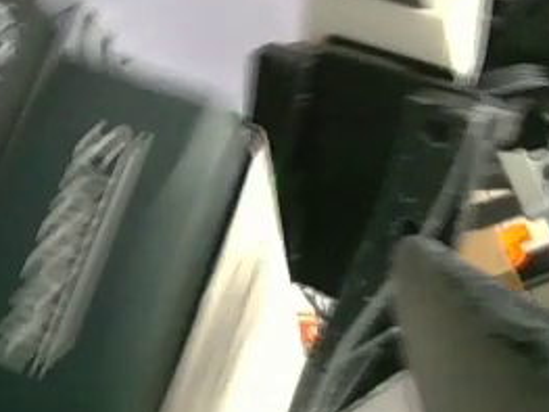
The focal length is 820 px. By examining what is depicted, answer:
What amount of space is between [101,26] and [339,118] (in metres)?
0.56

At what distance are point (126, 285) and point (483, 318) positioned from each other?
47mm

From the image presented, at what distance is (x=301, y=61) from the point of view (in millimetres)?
267

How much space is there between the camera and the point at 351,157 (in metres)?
0.28

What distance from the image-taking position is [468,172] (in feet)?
0.82

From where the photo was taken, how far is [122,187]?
10.7 cm

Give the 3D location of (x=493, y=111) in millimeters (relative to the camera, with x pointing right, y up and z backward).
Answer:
(66, 29, -253)

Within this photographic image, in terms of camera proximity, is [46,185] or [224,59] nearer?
[46,185]

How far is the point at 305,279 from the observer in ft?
1.03

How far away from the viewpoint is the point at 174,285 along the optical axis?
106 mm

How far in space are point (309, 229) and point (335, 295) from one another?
28mm

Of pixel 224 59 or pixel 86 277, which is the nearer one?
pixel 86 277

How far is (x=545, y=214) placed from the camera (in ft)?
3.33

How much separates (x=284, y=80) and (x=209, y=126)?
0.520ft

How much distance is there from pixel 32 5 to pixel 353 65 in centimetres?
48.3

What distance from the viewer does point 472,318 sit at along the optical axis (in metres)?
0.12

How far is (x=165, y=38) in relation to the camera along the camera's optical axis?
0.80 metres

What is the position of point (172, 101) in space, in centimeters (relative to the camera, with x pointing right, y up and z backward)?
(-1.4, 1.4, -11.1)

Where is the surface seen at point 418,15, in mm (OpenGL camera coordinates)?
(43, 57, -247)
